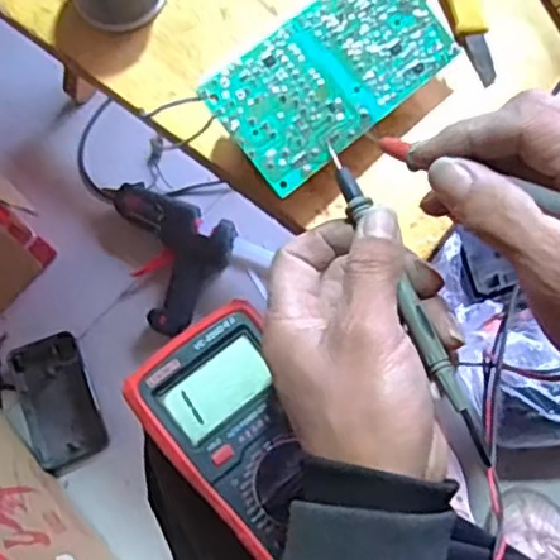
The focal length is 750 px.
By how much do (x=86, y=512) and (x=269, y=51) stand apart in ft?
2.35

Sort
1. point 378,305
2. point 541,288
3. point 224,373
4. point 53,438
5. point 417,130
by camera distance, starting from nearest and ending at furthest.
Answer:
1. point 541,288
2. point 378,305
3. point 417,130
4. point 224,373
5. point 53,438

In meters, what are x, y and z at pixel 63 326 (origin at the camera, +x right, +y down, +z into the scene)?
(-0.266, 0.058, 0.953)

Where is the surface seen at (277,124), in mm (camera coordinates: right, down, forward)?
(-1, -76, 369)

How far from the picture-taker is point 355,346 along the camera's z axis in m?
0.30

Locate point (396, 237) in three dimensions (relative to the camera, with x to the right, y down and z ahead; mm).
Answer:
(53, -19, 335)

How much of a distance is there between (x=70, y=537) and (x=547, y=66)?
2.246ft

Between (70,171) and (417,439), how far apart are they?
31.40 inches

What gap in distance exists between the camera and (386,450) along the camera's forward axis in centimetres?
28.9

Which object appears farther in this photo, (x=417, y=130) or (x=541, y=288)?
(x=417, y=130)

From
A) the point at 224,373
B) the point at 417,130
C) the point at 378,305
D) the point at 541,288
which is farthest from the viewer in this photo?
the point at 224,373

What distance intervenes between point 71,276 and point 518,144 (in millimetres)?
777

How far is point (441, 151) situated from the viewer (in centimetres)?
30.6

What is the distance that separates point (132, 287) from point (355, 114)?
63.3 centimetres

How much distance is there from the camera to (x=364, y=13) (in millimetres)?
380

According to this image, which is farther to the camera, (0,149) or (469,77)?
(0,149)

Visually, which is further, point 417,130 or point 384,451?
point 417,130

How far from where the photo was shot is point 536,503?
2.731 ft

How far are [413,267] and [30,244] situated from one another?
0.66m

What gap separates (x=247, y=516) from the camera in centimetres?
41.6

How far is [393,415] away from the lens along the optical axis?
11.48 inches

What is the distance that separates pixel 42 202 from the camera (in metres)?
0.99

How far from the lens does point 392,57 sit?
38.0 cm
